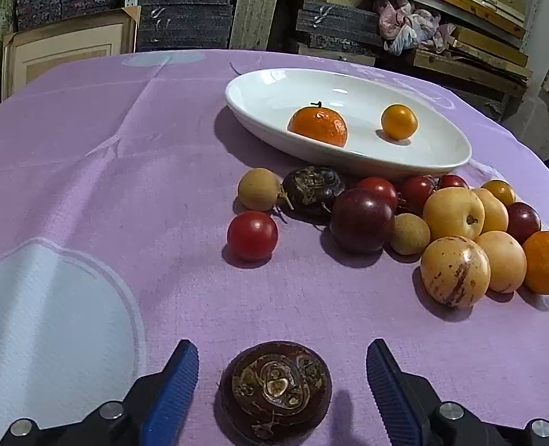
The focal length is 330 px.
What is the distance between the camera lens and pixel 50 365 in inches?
4.65

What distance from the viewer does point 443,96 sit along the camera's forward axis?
649 mm

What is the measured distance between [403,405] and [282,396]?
0.047 meters

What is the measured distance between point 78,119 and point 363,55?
1.322 meters

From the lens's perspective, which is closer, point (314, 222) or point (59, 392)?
point (59, 392)

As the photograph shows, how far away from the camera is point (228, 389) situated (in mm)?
109

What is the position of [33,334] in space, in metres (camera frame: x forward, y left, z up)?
(0.127, 0.122, -0.051)

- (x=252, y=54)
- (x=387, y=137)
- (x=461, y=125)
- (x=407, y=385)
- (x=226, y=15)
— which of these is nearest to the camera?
(x=407, y=385)

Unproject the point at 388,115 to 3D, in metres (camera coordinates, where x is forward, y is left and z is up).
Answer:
(0.323, -0.118, 0.116)

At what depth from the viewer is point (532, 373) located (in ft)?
0.460

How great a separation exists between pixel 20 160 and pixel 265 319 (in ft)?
0.921

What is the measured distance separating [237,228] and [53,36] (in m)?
1.438

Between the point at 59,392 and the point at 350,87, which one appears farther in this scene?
the point at 350,87

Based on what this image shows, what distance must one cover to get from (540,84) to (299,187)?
1.858 m

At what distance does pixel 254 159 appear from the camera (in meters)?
0.273

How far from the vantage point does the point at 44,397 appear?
0.345ft

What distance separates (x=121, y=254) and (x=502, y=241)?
0.239 meters

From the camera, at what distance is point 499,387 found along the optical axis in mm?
134

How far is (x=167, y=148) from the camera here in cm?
27.5

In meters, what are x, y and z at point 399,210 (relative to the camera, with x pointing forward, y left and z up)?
(0.232, -0.091, 0.010)

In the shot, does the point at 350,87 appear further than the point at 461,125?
No

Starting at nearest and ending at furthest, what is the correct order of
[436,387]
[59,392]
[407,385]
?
1. [407,385]
2. [59,392]
3. [436,387]

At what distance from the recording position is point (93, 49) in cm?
105.6
